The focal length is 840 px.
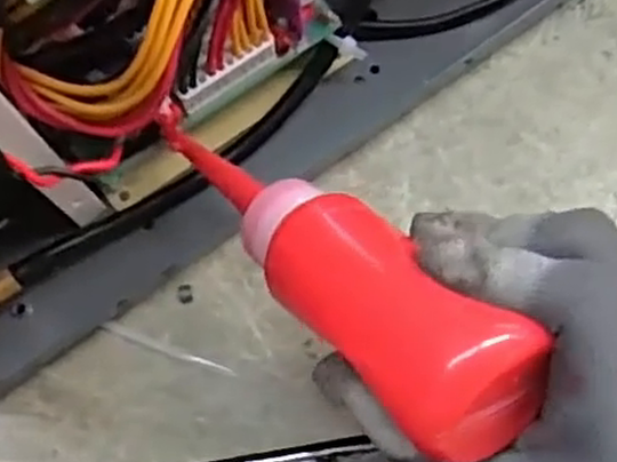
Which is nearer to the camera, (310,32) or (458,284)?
(458,284)

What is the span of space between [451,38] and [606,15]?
6.9 centimetres

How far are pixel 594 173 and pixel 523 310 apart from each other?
0.16 meters

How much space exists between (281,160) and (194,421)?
0.11 metres

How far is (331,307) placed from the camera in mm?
221

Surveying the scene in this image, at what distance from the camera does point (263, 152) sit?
1.098ft

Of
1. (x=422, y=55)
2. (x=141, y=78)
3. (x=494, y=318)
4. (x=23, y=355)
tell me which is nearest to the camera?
(x=494, y=318)

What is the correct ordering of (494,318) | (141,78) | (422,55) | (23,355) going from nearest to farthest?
(494,318) < (141,78) < (23,355) < (422,55)

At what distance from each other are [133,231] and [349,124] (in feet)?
0.31

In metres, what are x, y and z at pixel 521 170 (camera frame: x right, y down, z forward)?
(0.087, -0.024, 0.339)

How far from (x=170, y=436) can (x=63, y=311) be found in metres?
0.06

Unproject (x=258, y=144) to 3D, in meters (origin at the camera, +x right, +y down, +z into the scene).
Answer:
(-0.019, -0.034, 0.334)

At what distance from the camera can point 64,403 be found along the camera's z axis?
12.55 inches

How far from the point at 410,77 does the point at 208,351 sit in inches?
5.38

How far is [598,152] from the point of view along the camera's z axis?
0.34 m

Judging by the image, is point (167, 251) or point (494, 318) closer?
point (494, 318)

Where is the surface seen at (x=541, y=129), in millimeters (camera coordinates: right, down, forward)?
(96, -42, 344)

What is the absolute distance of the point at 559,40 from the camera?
352mm

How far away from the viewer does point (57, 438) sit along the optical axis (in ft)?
1.03

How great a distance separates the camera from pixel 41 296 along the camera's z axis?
323 mm

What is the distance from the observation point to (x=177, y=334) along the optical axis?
1.064 feet

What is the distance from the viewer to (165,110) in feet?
1.00
